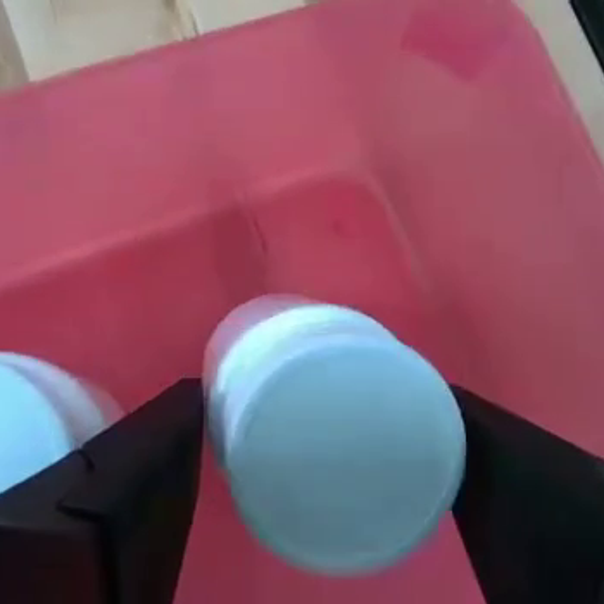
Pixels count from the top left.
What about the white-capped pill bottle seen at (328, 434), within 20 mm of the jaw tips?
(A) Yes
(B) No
B
